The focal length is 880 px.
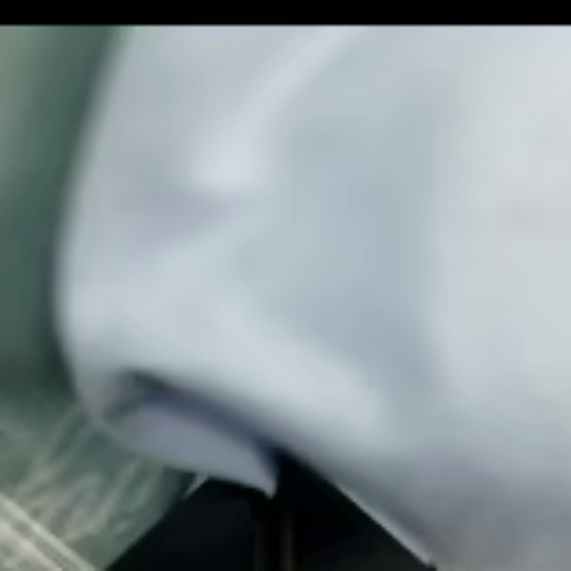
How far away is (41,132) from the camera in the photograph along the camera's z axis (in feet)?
0.438

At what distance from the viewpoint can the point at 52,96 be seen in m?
0.132

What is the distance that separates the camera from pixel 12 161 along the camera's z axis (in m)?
0.132

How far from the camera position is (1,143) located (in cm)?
13.0

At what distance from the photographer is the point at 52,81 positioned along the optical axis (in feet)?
0.430

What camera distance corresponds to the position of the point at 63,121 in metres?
0.136
